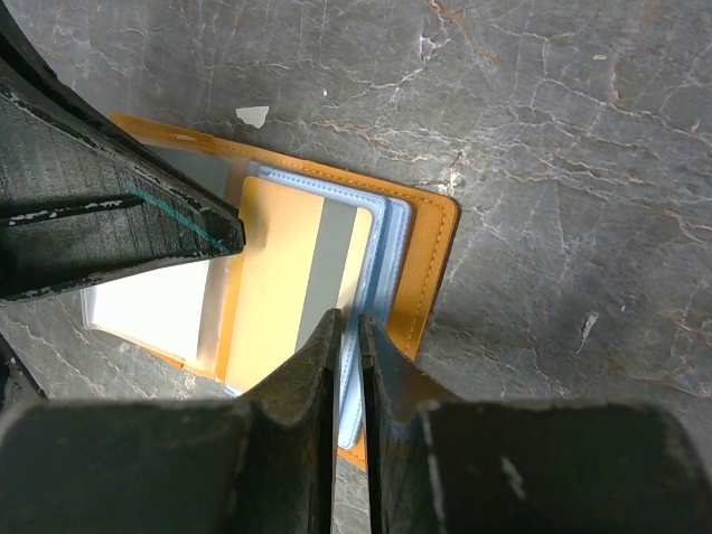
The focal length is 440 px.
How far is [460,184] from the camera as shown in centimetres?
13.8

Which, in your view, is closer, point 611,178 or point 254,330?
point 611,178

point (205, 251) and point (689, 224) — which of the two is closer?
point (689, 224)

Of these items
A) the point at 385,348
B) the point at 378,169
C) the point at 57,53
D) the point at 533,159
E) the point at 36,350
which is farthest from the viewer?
the point at 36,350

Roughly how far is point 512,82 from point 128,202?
12.3cm

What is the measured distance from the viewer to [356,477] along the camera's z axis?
170 millimetres

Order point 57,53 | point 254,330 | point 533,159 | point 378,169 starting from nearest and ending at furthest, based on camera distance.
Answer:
point 533,159 → point 378,169 → point 254,330 → point 57,53

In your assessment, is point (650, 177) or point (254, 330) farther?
point (254, 330)

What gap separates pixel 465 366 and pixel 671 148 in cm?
8.4

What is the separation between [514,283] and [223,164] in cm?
12.0

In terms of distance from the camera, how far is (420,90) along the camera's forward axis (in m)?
0.141

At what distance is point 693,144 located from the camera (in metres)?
0.110

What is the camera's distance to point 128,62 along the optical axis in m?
0.207

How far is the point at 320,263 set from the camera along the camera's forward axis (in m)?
0.156

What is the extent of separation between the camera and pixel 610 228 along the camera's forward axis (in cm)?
12.0

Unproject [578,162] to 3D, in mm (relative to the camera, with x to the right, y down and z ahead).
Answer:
(62, -29, 122)

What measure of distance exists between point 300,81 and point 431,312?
0.319 ft

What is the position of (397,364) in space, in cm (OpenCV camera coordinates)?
(0.9, 2.1, 9.7)

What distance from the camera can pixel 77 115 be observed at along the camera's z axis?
0.141 metres

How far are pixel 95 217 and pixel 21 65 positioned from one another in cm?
5.0

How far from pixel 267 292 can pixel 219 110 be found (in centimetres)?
8.0

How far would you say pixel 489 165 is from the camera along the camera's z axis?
13.4 cm

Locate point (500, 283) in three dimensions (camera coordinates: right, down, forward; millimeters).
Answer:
(45, 5, 136)
